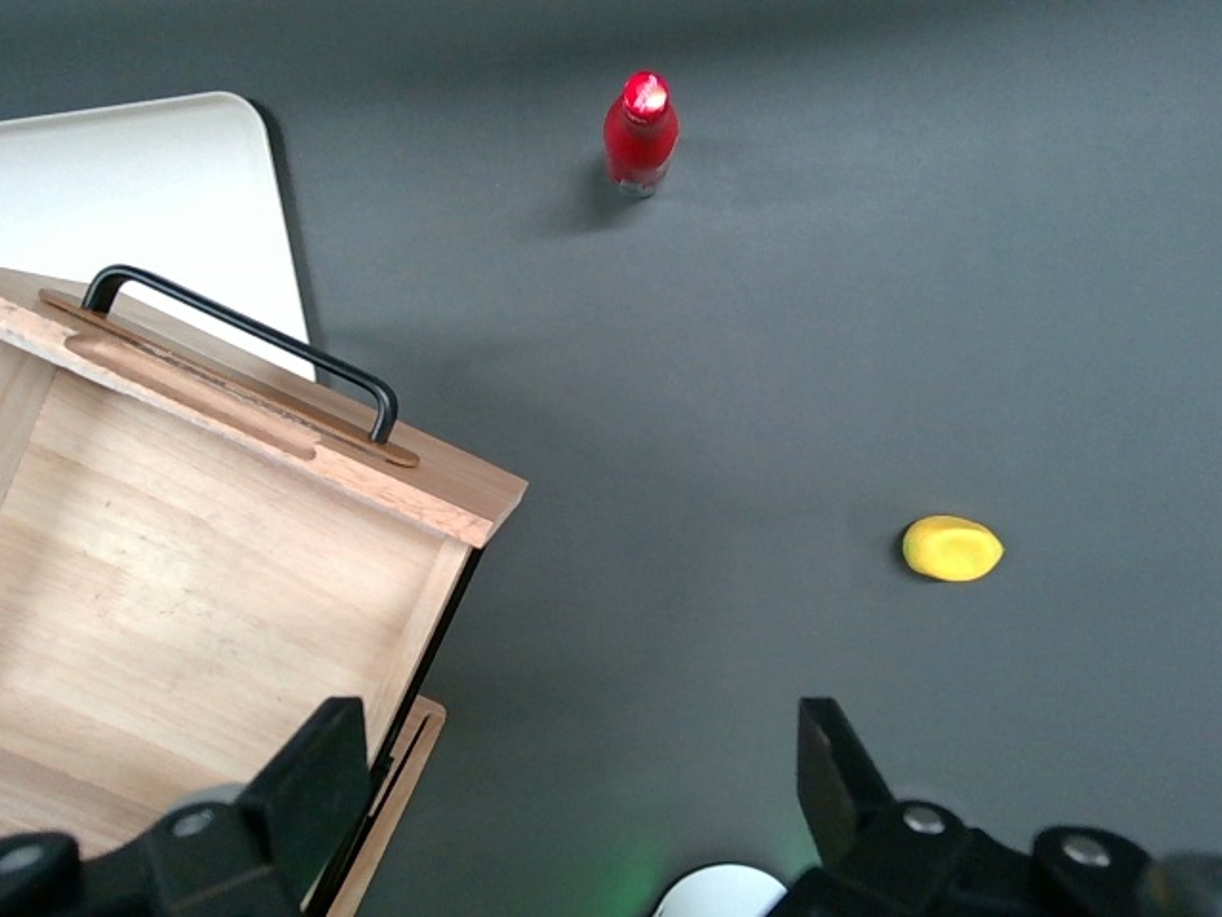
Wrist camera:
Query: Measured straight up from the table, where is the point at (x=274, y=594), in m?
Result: 0.210 m.
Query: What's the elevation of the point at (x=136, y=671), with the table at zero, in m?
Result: 0.213 m.
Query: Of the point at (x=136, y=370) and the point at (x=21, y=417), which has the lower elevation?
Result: The point at (x=21, y=417).
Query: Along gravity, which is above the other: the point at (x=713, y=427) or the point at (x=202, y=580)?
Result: The point at (x=202, y=580).
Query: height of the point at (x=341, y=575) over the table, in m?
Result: 0.210 m.
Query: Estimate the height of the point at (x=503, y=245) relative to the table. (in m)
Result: 0.000 m.
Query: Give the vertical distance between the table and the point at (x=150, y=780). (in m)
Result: 0.217 m.
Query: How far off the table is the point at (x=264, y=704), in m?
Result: 0.213 m.
